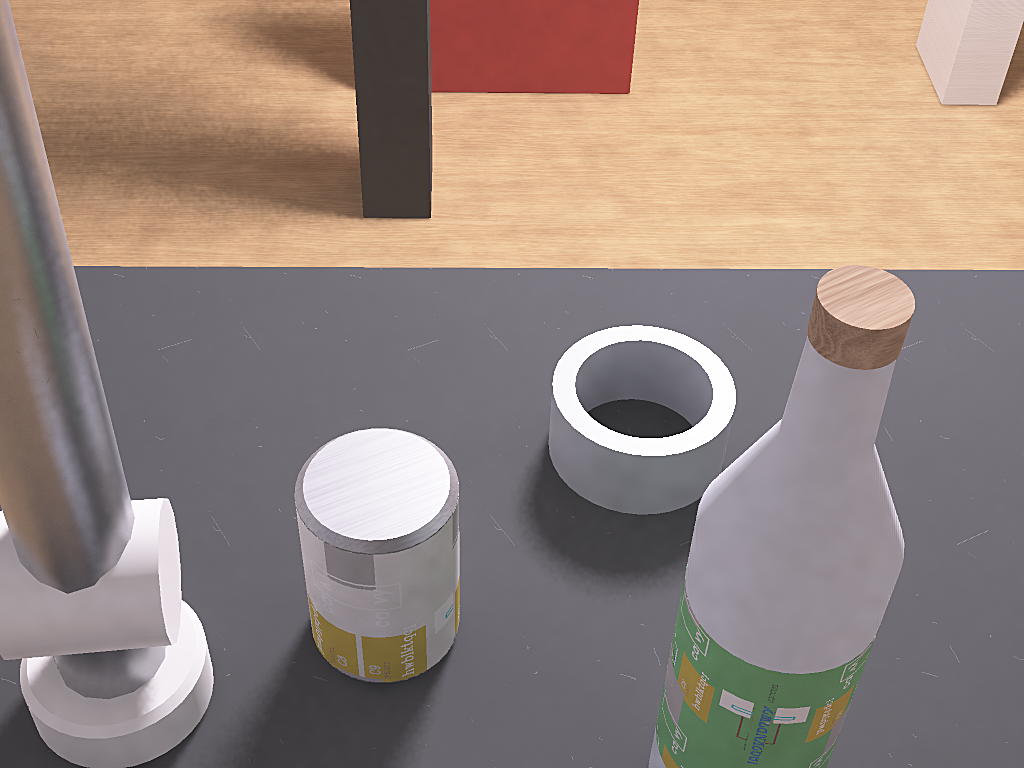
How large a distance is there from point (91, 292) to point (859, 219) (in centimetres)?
148.6

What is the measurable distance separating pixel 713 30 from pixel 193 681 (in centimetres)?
207.5

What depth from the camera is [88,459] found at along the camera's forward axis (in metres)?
0.522

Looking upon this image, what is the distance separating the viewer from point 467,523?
2.420ft

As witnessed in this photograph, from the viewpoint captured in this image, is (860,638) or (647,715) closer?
(860,638)

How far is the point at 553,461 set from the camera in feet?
2.517

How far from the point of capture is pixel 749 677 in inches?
20.01

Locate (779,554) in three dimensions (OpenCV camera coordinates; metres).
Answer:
(0.092, 0.059, 0.469)

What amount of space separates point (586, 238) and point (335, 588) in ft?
4.848

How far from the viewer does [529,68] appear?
228.0 centimetres

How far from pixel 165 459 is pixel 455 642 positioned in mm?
204

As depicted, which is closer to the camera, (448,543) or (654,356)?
(448,543)

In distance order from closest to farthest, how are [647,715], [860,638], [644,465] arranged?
[860,638] → [647,715] → [644,465]

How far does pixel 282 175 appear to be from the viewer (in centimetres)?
213.6

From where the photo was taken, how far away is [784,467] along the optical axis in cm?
46.1

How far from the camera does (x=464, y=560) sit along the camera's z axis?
0.720 m

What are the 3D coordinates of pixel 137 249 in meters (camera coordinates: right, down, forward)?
(-0.550, -0.198, 2.000)

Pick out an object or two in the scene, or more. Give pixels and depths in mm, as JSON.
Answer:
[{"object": "can", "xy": [380, 553], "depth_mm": 589}]
